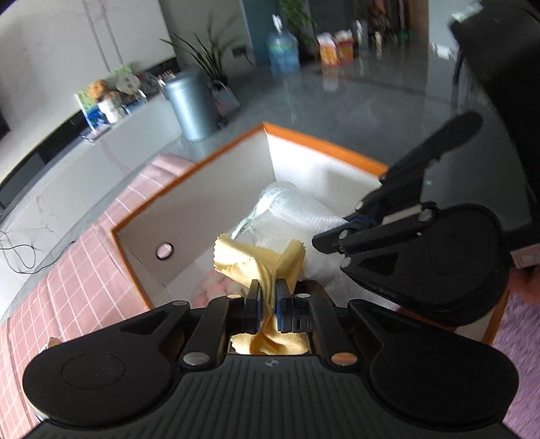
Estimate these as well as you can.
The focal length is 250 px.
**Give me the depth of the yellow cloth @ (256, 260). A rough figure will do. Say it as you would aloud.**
one hundred forty-one millimetres

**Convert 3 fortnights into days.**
42 days

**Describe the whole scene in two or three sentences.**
A black gripper reaches into an open box with a white interior and an orange rim, with a pale yellow, crumpled piece of material between its fingertips. A crumpled white item is also in the box, which sits on a pink and white checked surface. A grey floor, a potted plant and various blurry items are visible in the background.

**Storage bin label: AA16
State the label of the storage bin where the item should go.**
The item should go in storage bin AA16.

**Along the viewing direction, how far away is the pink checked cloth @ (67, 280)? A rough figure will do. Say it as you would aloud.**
three hundred three millimetres

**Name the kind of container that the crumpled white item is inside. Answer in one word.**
Box

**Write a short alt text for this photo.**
A black gripper reaches into an orange-rimmed box holding crumpled yellow and white items.

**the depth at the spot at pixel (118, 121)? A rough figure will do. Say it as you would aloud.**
one thousand one hundred forty-seven millimetres

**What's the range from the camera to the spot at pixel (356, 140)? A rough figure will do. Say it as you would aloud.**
one thousand one hundred twenty-four millimetres

